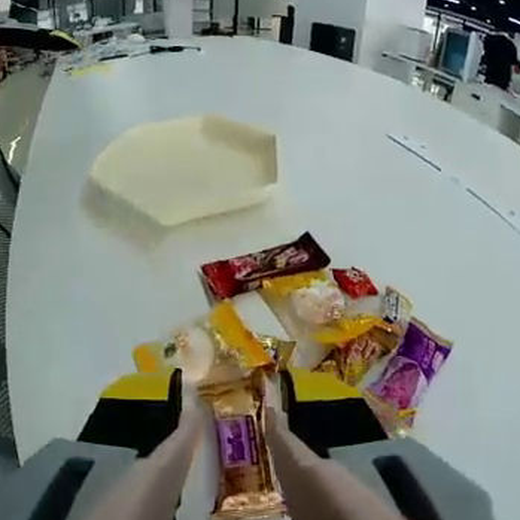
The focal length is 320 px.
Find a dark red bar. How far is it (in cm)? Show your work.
Pixel: (262, 265)
Edges: (203, 285), (322, 248)
Size in pixels = √((322 − 203)² + (285 − 248)²) = 125 px
Physical size ≈ 9.9 cm
Distance from the camera = focal length × physical size ÷ size in pixels = 320 × 9.9 ÷ 125 = 25.3 cm
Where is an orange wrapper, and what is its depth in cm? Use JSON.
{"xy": [236, 337], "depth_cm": 17.7}
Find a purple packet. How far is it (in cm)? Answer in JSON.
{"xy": [410, 371], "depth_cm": 16.0}
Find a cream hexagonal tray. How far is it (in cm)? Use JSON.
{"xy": [186, 167], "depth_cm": 35.6}
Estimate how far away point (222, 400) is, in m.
0.151
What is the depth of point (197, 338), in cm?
17.3
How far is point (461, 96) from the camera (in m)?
1.670
